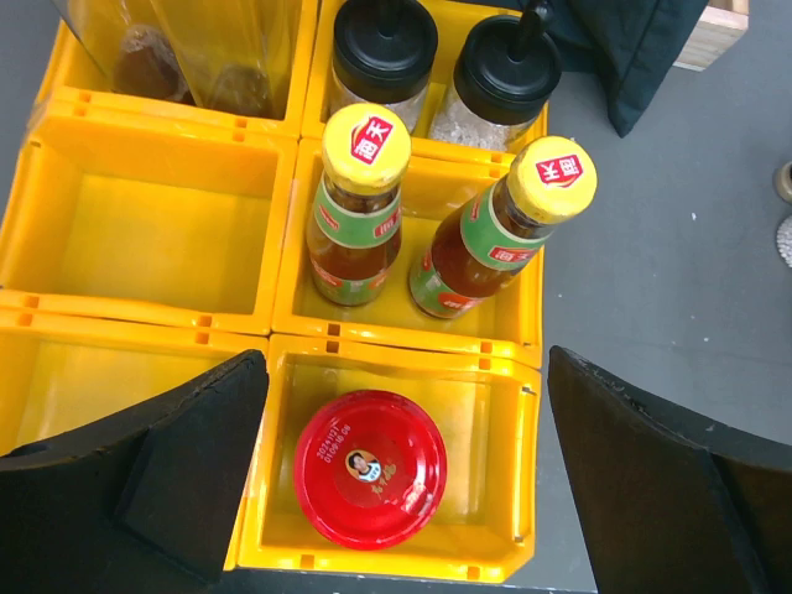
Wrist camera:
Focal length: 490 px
Is the tool tip left of the yellow tray at pixel [149, 319]? True or false?
Answer: false
The yellow tray at pixel [149, 319] — how far ahead of the fingertips along the approach axis? Use m. Reply in plain English.
Answer: Approx. 0.075m.
